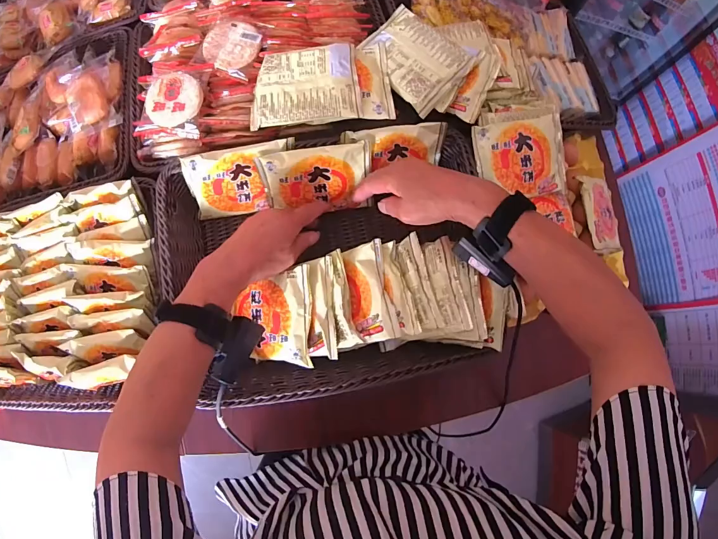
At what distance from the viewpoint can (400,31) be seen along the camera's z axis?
16.98 inches

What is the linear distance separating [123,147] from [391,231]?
381 mm

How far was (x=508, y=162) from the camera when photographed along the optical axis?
18.12 inches

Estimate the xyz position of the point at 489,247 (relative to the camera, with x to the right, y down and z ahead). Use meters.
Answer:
(0.117, -0.018, 0.334)

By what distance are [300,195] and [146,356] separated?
0.847 feet

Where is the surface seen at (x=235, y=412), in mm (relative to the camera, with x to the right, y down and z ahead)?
(-164, 200, 489)

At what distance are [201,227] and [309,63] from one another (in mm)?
248

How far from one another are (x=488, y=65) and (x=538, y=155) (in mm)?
134

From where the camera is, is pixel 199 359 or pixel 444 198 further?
pixel 444 198

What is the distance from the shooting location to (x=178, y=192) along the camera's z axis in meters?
0.425

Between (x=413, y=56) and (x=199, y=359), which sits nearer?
(x=199, y=359)

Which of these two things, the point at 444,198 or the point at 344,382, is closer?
the point at 444,198

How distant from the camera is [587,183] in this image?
1.699 ft

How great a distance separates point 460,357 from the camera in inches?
17.27

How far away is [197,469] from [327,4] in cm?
144.2

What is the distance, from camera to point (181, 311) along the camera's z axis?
31.6 cm

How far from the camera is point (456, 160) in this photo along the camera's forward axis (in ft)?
1.576

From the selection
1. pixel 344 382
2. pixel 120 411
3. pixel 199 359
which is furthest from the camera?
pixel 344 382

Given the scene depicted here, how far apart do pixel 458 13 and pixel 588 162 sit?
33.8 cm

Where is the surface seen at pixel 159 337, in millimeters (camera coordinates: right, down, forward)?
(-161, 58, 284)

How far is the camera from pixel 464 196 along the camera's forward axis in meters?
0.335

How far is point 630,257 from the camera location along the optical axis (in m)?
1.427

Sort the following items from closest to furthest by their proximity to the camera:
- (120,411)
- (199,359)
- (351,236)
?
(120,411) < (199,359) < (351,236)
